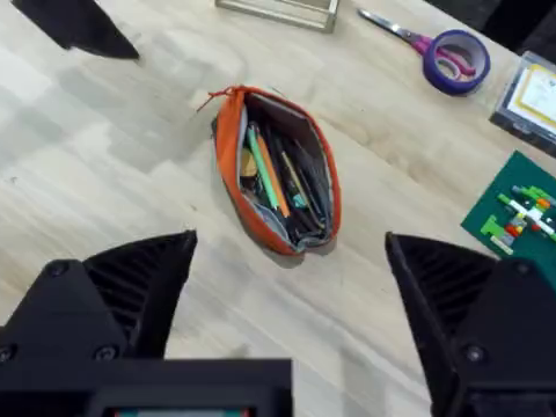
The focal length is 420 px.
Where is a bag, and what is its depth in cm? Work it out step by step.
Location: (270, 139)
Endpoints: (245, 85), (309, 246)
Size in the image = √((309 − 245)² + (246 − 85)²) = 173 px
Real size ≈ 20.4 cm
Depth = focal length × real size ÷ size in the image = 420 × 20.4 ÷ 173 = 49.5 cm
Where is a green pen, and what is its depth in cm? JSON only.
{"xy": [266, 175], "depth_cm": 51.7}
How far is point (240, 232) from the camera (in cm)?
52.5
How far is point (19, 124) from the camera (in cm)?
54.4
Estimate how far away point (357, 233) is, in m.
0.544
